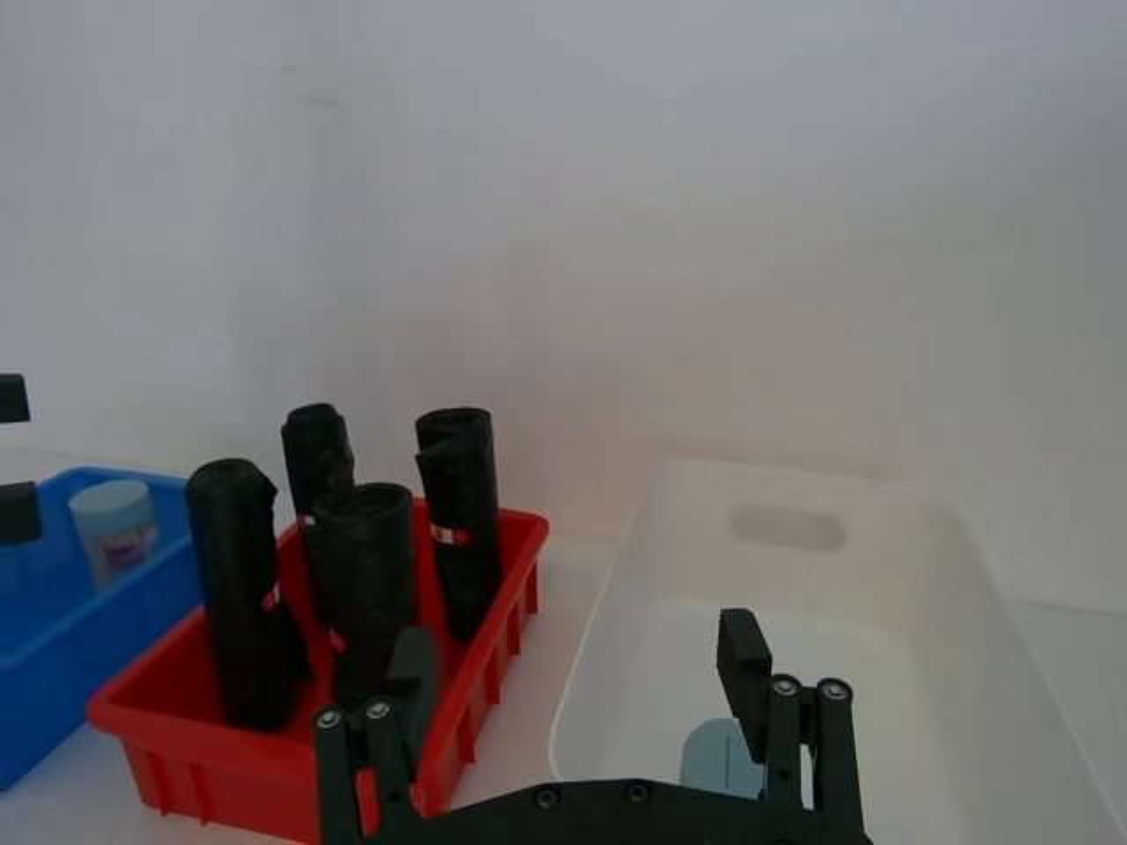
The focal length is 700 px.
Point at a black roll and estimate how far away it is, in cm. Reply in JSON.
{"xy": [455, 435], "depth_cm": 41.5}
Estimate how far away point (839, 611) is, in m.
0.485
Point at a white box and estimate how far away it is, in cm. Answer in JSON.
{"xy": [870, 590], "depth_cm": 47.4}
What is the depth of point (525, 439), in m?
0.596
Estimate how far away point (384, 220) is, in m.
0.556
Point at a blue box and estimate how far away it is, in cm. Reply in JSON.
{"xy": [73, 634], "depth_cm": 39.0}
